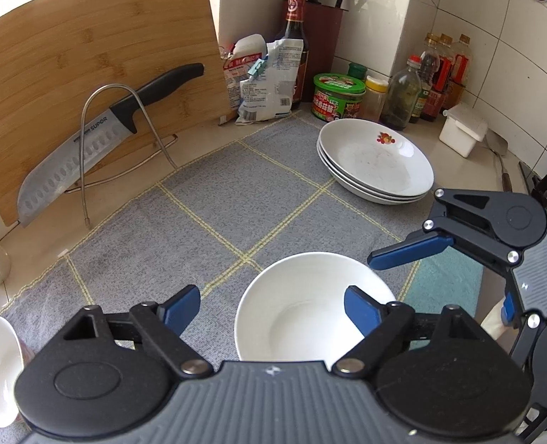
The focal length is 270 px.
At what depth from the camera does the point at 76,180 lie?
0.820ft

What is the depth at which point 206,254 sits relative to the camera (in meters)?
0.272

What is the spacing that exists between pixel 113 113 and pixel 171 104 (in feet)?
0.274

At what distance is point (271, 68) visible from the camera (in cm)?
40.5

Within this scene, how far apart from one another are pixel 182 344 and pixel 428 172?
1.317 ft

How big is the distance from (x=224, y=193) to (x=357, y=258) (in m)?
0.182

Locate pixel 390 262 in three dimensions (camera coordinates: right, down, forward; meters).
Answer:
(0.078, 0.027, 0.163)

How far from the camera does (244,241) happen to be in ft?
0.945

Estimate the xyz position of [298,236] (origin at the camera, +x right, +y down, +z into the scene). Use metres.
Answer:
(0.028, 0.016, 0.301)

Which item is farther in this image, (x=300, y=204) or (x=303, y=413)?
(x=300, y=204)

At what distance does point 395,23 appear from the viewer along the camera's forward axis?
390mm

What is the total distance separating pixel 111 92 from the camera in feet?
0.791

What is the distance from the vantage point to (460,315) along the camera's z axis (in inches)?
3.07

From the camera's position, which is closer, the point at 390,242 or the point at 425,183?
the point at 390,242

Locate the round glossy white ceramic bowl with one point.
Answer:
[304,311]

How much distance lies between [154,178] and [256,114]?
21.6cm

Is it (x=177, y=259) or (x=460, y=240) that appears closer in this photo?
(x=460, y=240)

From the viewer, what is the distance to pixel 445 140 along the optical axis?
522 millimetres
